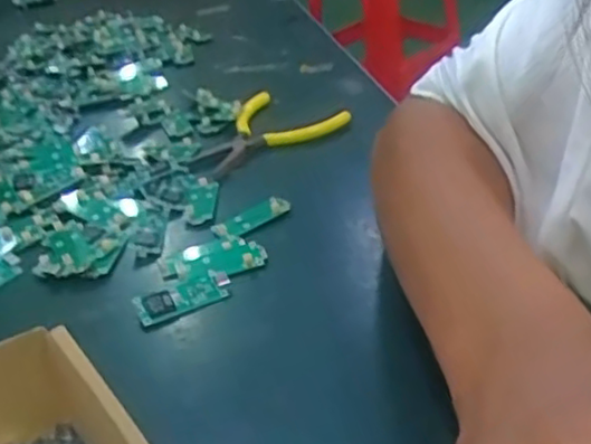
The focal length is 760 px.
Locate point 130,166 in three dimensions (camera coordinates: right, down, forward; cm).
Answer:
(-11.9, -4.0, 55.1)

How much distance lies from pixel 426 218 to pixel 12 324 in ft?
0.767

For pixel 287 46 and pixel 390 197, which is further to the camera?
pixel 287 46

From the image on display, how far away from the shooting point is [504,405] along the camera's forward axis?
206mm

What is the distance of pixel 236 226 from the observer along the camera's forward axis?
47.0 cm

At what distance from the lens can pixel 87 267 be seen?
44.1 centimetres

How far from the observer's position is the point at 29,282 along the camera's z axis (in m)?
0.442

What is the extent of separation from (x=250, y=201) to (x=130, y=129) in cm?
17.9

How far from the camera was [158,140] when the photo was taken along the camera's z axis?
22.79 inches

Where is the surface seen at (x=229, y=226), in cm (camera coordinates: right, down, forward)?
(-4.0, 0.3, 46.9)

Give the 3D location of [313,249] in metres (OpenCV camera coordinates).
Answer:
(0.010, 0.016, 0.445)

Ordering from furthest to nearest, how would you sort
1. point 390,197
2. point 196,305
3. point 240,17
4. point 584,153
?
point 240,17
point 196,305
point 390,197
point 584,153

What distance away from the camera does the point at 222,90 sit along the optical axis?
27.12 inches

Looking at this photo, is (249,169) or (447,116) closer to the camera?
(447,116)

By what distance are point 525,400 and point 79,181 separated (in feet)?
1.269

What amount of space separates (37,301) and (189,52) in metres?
0.373

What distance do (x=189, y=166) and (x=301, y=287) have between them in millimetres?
153

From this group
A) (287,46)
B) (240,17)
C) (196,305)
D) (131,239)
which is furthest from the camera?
(240,17)

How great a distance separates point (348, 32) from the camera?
2.360 m

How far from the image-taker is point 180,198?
502 mm

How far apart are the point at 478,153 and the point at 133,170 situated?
27.9cm

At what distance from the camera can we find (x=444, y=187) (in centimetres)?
33.4
